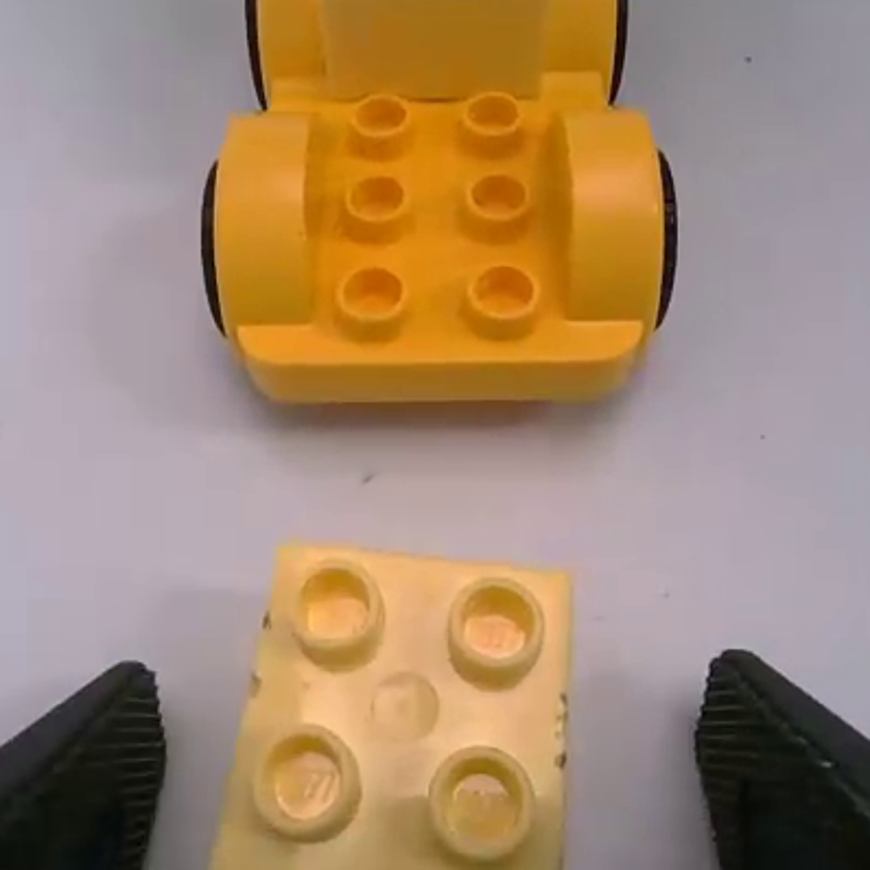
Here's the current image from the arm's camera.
Query: how far is the loose block located at <407, 704> off the gripper centerline, left or right, in millimetres? Roughly is fine. Don't use digits.
Result: Three millimetres to the left
Query: Based on the wrist camera, what up or down move of the end effector aligns it with the loose block located at <407, 704>, in millimetres? Roughly is fine. Don't use digits.
Result: Ten millimetres up
